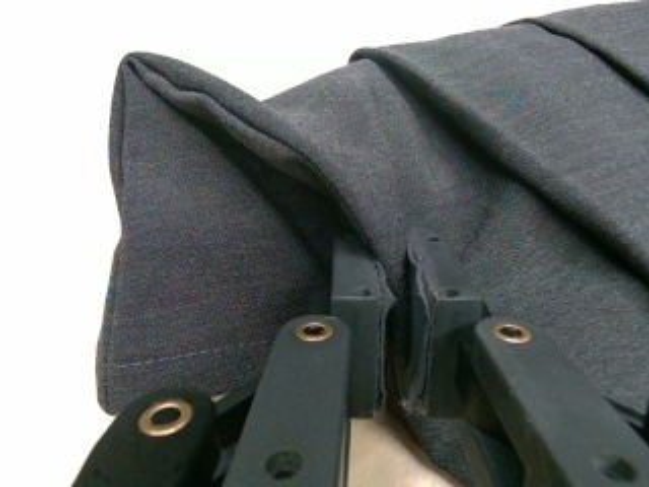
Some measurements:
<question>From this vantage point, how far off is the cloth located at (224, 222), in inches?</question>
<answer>about 4.5 in</answer>
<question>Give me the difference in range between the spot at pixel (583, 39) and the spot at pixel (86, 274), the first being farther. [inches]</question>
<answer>about 1.4 in</answer>
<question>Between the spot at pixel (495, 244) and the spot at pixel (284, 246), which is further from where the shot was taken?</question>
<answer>the spot at pixel (495, 244)</answer>
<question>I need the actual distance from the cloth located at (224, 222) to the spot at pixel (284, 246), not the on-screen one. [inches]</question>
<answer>about 0.7 in</answer>
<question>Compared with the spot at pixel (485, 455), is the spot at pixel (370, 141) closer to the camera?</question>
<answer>no</answer>
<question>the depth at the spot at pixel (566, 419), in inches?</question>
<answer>about 2.1 in</answer>
